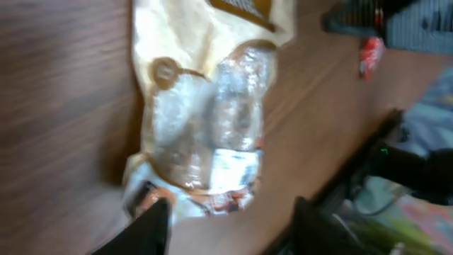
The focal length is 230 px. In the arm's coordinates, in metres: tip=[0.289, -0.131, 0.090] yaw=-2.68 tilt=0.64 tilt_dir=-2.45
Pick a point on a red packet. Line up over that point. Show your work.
Red packet: at (371, 52)
Where the gripper would land: (151, 141)
Offset right in the image ≈ 0.350 m
Offset up in the image ≈ 0.065 m
Image right, in the arm's axes = (cos(yaw), sin(yaw)) = (cos(-2.68), sin(-2.68)) = (-0.895, -0.445)
Image up, in the arm's axes = (-sin(yaw), cos(yaw)) = (0.445, -0.895)
Move = offset right × image right + offset up × image up = 0.350 × (-0.895, -0.445) + 0.065 × (0.445, -0.895) = (-0.284, -0.214) m
New position = tip + move = (0.289, -0.131) + (-0.284, -0.214) = (0.005, -0.345) m
Length of the move = √((-0.284)² + (-0.214)²) = 0.356 m
Lined up already (within 0.02 m)? 0.356 ≥ 0.02, so no
